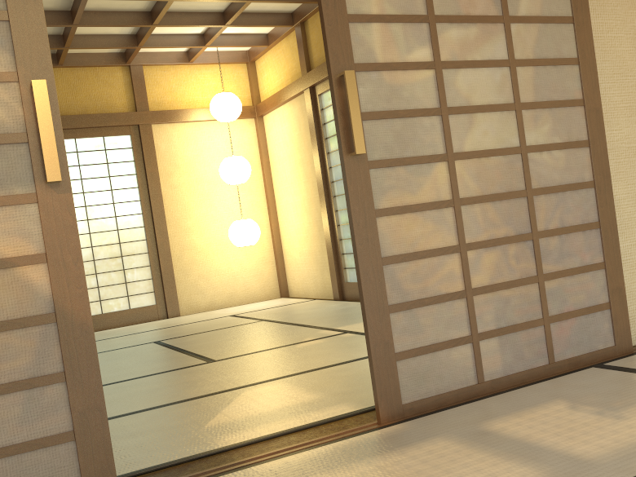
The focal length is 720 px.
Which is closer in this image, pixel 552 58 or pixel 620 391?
pixel 620 391

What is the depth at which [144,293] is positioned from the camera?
8.26 m

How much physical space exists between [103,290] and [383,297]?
604cm

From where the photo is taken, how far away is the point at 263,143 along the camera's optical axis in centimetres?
887

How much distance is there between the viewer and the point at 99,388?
7.31ft

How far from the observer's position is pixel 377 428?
2576mm

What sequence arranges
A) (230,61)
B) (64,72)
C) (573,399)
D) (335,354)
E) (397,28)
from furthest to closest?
(230,61) > (64,72) > (335,354) > (397,28) > (573,399)

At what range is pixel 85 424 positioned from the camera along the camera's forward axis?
221cm

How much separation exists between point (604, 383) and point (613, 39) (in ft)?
5.45

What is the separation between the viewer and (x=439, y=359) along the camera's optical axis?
109 inches

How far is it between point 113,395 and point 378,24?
2484 mm

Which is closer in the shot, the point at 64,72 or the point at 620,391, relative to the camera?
the point at 620,391

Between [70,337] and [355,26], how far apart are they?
4.84 ft

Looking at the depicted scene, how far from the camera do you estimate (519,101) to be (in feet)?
9.78

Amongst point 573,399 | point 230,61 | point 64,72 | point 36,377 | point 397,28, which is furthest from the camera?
point 230,61

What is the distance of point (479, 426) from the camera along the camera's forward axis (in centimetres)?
242

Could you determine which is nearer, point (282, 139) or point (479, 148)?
point (479, 148)

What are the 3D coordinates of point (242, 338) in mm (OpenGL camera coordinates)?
(-578, -772, -5573)

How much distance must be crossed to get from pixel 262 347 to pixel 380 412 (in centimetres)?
240

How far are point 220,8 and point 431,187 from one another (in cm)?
504

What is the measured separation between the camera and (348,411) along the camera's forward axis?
2882mm

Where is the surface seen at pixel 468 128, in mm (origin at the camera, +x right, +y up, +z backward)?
(601, 439, -2874)

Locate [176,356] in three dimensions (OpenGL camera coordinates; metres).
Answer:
(-1.00, -0.84, -5.13)
